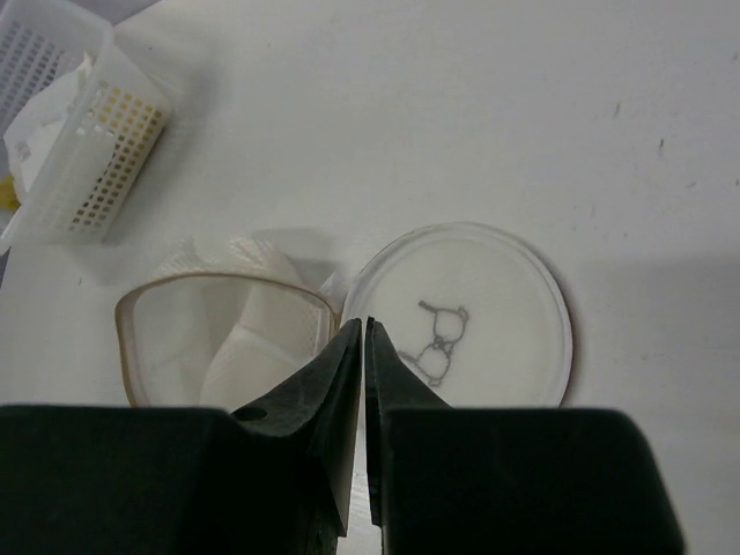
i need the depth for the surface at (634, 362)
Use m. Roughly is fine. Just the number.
0.24
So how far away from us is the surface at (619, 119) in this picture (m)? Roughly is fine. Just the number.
0.28
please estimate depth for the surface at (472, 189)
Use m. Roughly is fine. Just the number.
0.32
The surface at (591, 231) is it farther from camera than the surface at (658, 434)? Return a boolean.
True
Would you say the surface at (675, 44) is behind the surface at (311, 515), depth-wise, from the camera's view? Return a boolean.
True
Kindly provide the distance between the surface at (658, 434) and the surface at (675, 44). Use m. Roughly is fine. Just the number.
0.23
